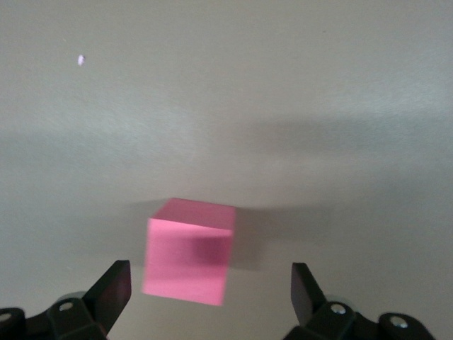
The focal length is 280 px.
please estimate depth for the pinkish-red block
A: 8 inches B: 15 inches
A: 8 inches
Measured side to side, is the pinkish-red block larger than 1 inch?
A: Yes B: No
A: Yes
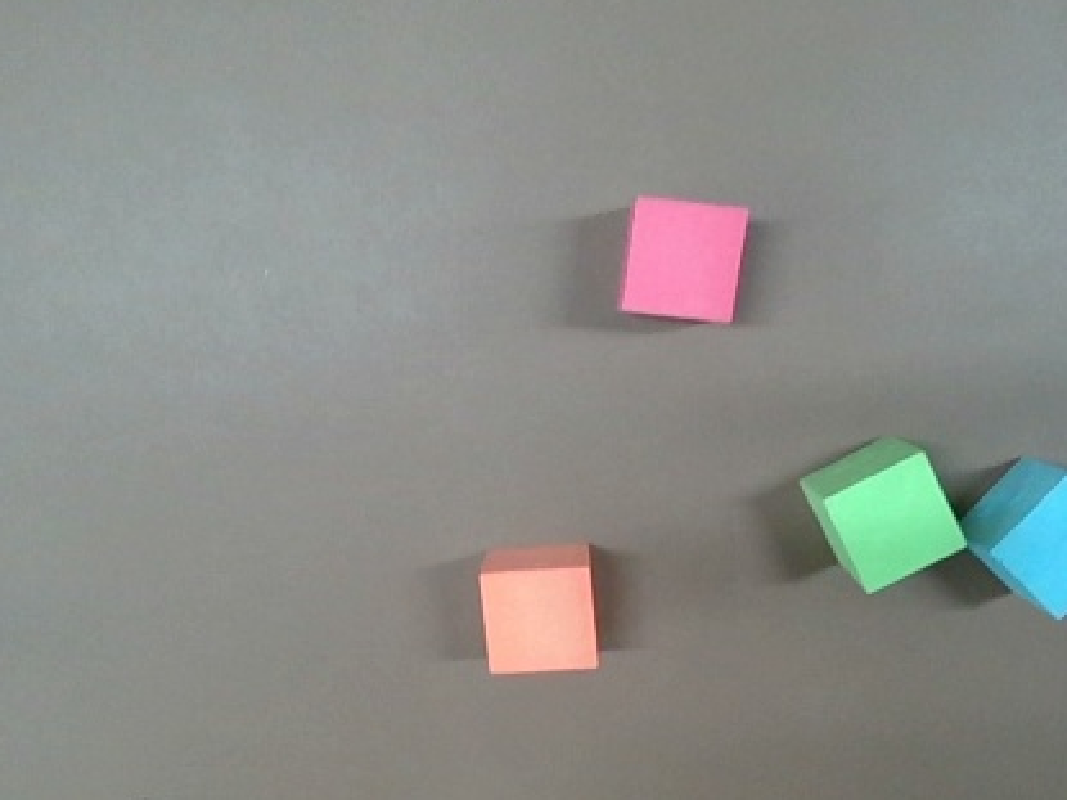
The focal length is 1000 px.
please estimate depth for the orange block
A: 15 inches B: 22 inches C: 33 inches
B: 22 inches
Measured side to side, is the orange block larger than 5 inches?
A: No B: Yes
A: No
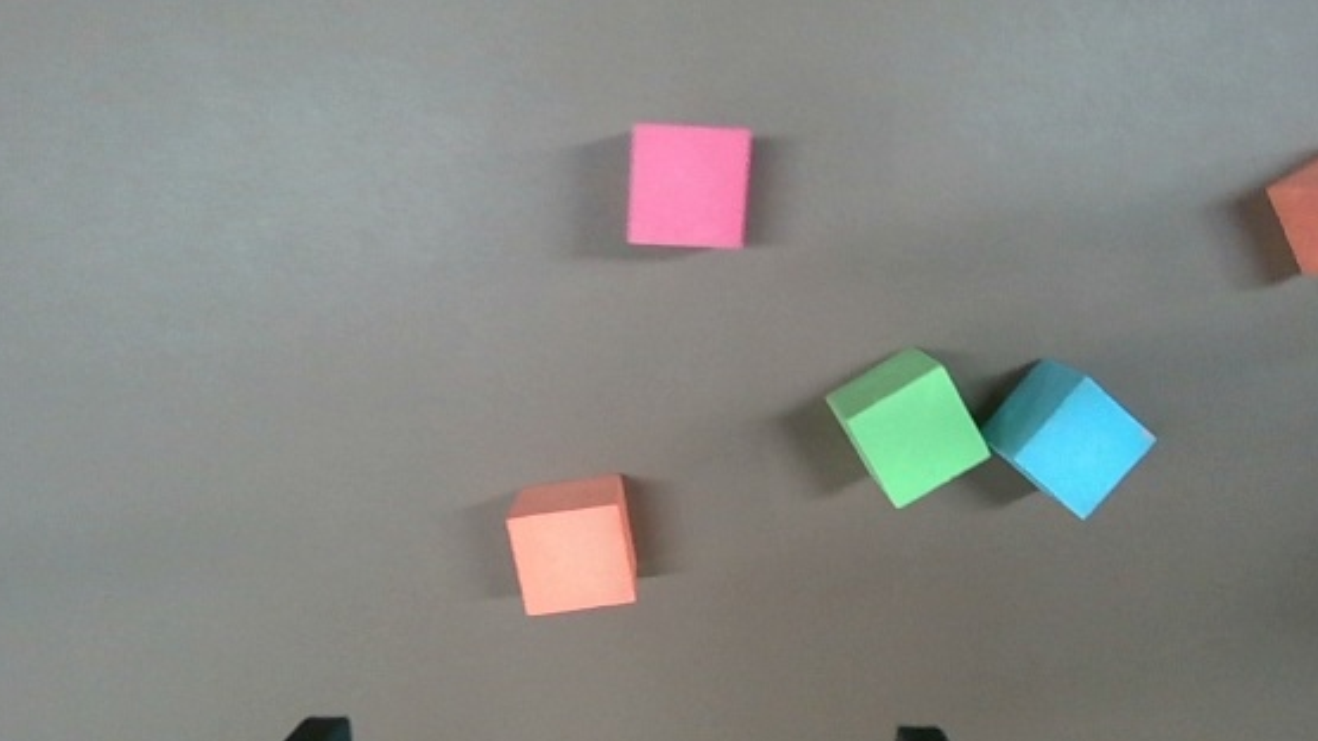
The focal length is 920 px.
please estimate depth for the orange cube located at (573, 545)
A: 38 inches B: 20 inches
B: 20 inches
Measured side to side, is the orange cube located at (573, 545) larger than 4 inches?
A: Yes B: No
B: No
